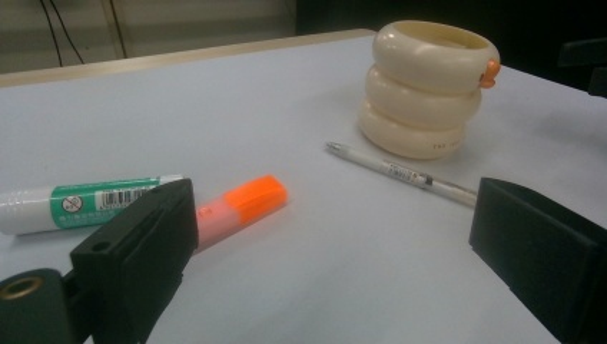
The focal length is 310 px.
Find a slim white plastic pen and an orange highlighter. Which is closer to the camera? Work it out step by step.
Slim white plastic pen: pixel (415, 178), depth ≈ 25.0 cm
Orange highlighter: pixel (258, 197), depth ≈ 20.9 cm
Depths: 20.9 < 25.0
Answer: orange highlighter
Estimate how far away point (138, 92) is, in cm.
32.8
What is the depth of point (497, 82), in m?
0.470
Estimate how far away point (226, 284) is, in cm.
17.2
